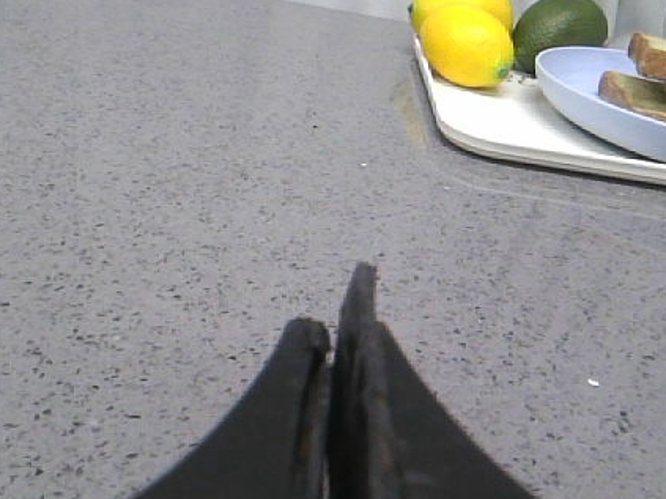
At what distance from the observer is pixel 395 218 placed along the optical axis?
35.3 cm

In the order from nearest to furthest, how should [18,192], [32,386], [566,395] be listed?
[32,386] < [566,395] < [18,192]

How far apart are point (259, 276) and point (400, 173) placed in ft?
0.445

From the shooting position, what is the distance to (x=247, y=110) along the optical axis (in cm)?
44.8

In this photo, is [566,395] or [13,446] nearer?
[13,446]

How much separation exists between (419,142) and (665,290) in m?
0.168

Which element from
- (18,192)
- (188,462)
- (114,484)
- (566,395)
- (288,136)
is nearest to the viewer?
(188,462)

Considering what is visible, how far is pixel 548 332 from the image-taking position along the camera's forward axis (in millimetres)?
290

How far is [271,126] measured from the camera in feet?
1.414

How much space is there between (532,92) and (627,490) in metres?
0.413

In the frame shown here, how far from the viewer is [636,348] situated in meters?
0.291

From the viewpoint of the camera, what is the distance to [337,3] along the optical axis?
75.0 centimetres

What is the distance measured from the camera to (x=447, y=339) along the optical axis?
0.900ft

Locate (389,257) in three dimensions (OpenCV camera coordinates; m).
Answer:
(0.023, 0.003, 0.319)

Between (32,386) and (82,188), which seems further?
(82,188)

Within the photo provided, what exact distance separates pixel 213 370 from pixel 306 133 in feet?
0.719

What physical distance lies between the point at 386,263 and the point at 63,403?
141mm

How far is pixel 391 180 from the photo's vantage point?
1.282 ft

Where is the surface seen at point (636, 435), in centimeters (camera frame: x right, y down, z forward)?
(9.5, 5.8, 24.7)

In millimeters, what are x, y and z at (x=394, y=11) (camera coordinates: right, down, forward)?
(61, -236, 754)

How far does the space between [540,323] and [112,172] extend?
0.644ft

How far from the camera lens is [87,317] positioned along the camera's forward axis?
0.253 m
